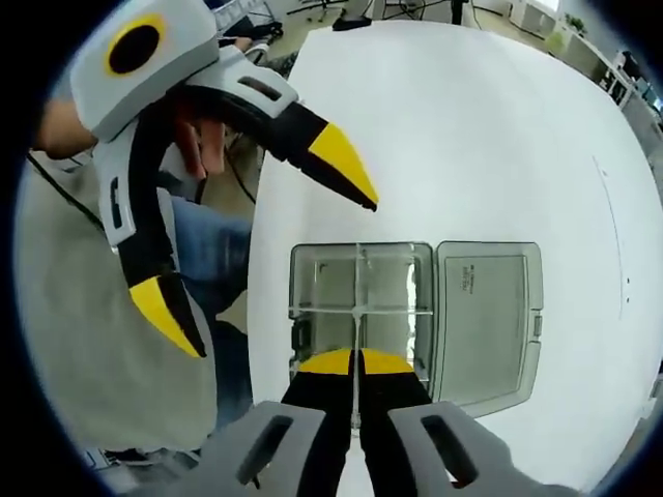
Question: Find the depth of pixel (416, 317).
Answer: around 0.197 m

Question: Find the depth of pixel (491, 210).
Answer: around 0.201 m

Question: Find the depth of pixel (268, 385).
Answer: around 0.210 m

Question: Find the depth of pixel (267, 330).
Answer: around 0.223 m

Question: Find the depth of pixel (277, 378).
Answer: around 0.210 m

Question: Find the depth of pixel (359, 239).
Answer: around 0.224 m

